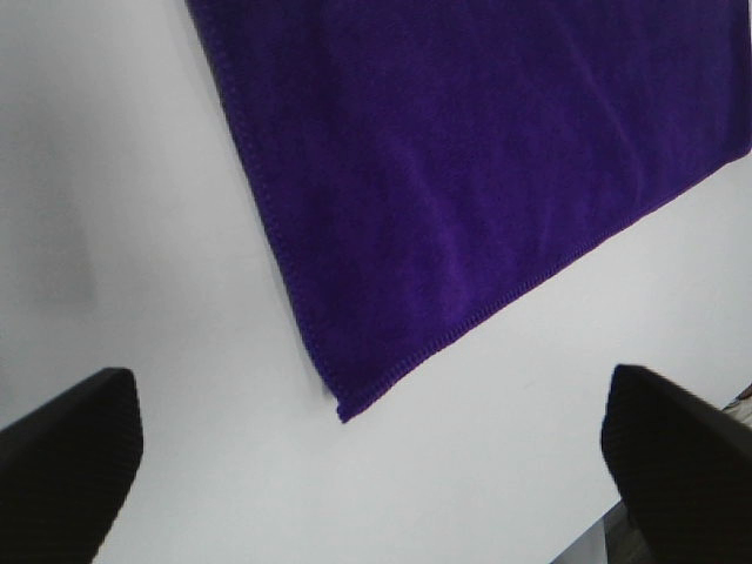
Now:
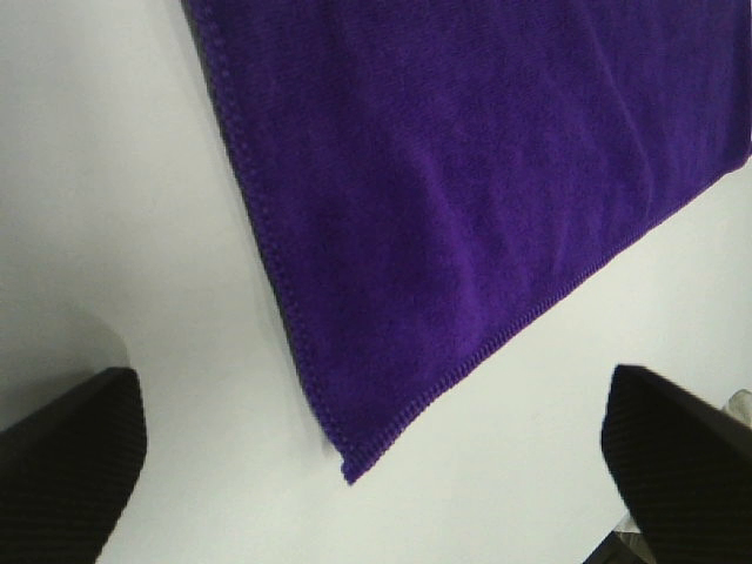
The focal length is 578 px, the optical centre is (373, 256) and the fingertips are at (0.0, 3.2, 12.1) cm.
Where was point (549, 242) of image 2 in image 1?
[533, 226]
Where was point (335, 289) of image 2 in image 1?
[330, 262]
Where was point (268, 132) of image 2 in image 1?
[269, 134]
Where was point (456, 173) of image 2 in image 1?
[437, 165]
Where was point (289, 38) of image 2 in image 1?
[285, 59]
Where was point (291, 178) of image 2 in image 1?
[289, 170]
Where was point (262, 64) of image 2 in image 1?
[263, 81]
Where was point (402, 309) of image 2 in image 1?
[391, 281]
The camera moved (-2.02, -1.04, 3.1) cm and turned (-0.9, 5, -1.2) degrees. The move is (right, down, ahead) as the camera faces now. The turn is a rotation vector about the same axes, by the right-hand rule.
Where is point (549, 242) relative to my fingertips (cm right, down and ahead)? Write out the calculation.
Same point in image 1: (533, 226)
Lens distortion: small
Corrected for the turn = (533, 226) rotated by (0.9, -5, 1.2) degrees = (481, 220)
Parallax in x = 481 − 549 = -68 px
Pixels from centre = 481 − 373 = 108 px
Depth = (focal length × move right − pixels from centre × move ahead) ÷ parallax = (578 × (-2.02) − 108 × 3.1) ÷ (-68) = (-1167.56 − 334.8) ÷ (-68) = -1502.36 ÷ (-68) = 22.1 cm
Right of the camera = (x − centre x) × depth ÷ focal length = (549 − 373) × 22.1 ÷ 578 = 6.7 cm
Down from the camera = (y − centre y) × depth ÷ focal length = (242 − 256) × 22.1 ÷ 578 = -0.5 cm
From the fingertips = (right, down, depth) − fingertips = (6.7, -0.5, 22.1) − (0.0, 3.2, 12.1) = (6.7, -3.7, 10.0) cm
Is that point where the fingertips would close? no
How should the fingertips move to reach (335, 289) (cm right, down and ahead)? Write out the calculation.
Same point in image 1: (330, 262)
Lens distortion: small
Corrected for the turn = (330, 262) rotated by (0.9, -5, 1.2) degrees = (279, 251)
Parallax in x = 279 − 335 = -56 px
Pixels from centre = 279 − 373 = -94 px
Depth = (focal length × move right − pixels from centre × move ahead) ÷ parallax = (578 × (-2.02) − (-94) × 3.1) ÷ (-56) = (-1167.56 − (-291.4)) ÷ (-56) = -876.16 ÷ (-56) = 15.6 cm
Right of the camera = (x − centre x) × depth ÷ focal length = (335 − 373) × 15.6 ÷ 578 = -1.0 cm
Down from the camera = (y − centre y) × depth ÷ focal length = (289 − 256) × 15.6 ÷ 578 = 0.9 cm
From the fingertips = (right, down, depth) − fingertips = (-1.0, 0.9, 15.6) − (0.0, 3.2, 12.1) = (-1.0, -2.3, 3.5) cm
Is that point where the fingertips would close? no
